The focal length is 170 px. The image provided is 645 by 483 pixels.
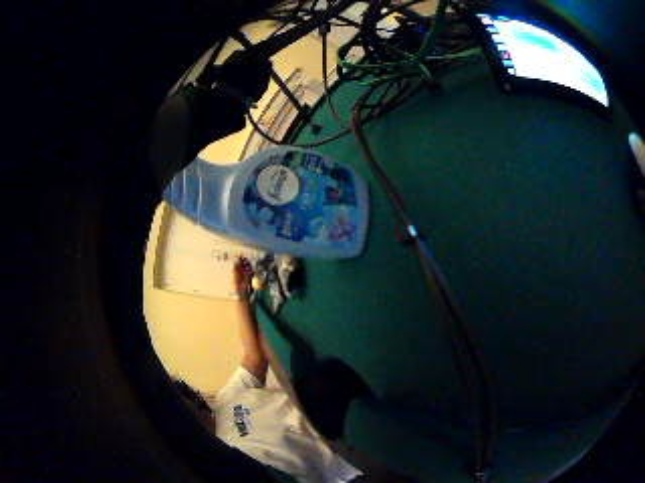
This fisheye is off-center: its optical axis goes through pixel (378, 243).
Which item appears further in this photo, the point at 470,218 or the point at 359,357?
the point at 359,357

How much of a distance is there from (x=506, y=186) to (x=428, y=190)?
0.057 meters

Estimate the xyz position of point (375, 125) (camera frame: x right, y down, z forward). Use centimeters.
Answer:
(-0.3, -15.9, 18.6)

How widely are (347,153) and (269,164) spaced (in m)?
0.156

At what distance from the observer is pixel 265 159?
0.284ft

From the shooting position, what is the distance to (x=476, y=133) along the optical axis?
0.299ft

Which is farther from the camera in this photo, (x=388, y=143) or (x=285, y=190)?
(x=388, y=143)

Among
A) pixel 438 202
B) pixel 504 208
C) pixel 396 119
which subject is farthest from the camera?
pixel 396 119

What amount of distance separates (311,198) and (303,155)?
3.8 cm

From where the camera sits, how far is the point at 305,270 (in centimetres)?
23.8

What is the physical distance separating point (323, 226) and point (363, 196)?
0.051 metres

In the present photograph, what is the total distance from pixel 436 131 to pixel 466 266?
116 millimetres

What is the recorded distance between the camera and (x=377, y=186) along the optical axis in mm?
159

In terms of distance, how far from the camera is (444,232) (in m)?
0.102

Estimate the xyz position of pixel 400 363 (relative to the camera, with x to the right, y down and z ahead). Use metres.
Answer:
(0.017, 0.092, 0.104)

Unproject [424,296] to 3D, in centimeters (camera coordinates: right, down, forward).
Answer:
(3.1, 3.6, 10.5)

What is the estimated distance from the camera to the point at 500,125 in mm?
77

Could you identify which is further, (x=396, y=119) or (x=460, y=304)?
(x=396, y=119)

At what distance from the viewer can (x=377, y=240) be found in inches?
5.69

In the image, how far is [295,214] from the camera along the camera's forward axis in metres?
0.100

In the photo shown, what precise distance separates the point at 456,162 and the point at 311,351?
0.913 ft

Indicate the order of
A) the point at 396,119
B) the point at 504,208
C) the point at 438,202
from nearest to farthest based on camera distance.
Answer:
the point at 504,208 < the point at 438,202 < the point at 396,119

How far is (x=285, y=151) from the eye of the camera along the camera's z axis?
99 mm
